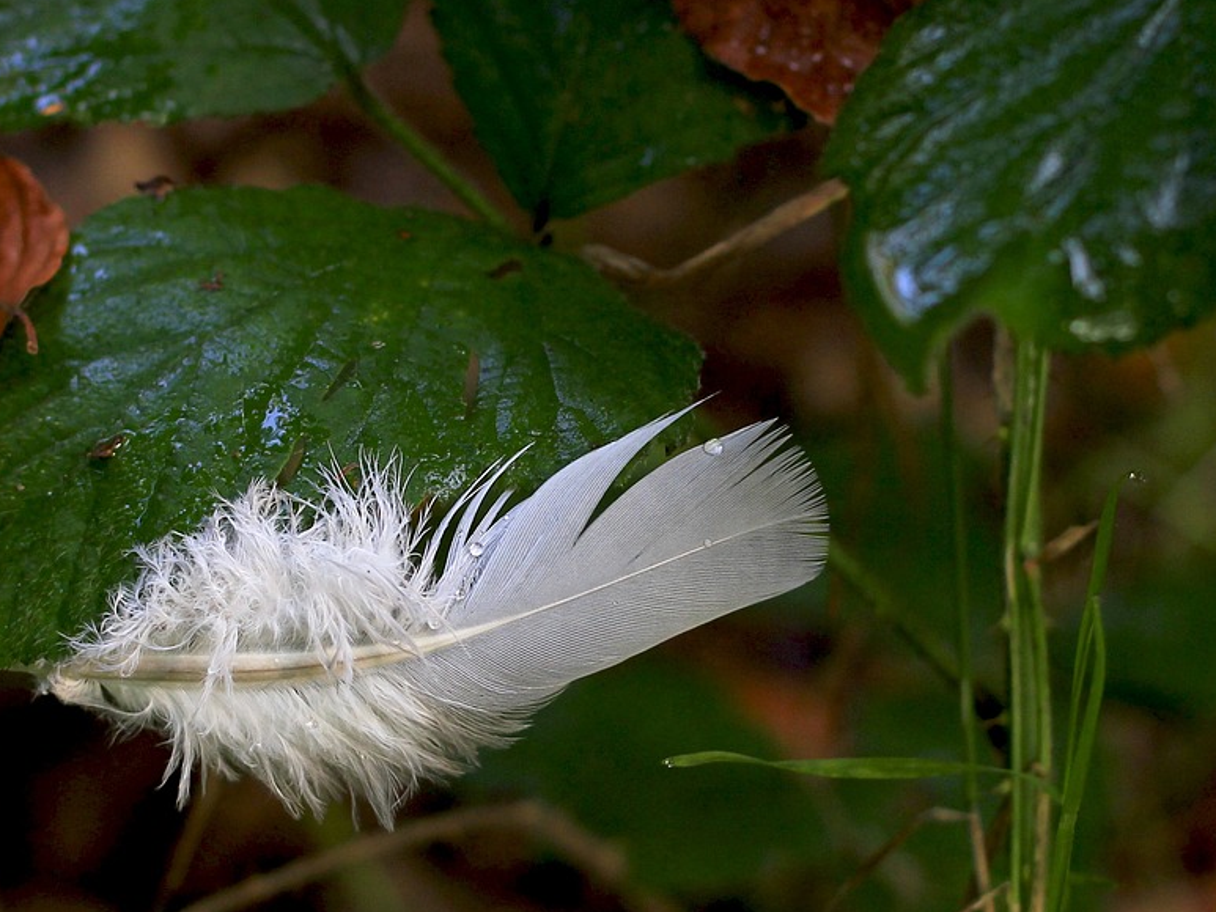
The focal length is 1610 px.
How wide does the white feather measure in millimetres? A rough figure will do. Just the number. 28
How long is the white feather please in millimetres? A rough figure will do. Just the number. 73
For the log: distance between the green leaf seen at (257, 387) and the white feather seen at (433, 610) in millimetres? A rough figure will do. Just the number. 26
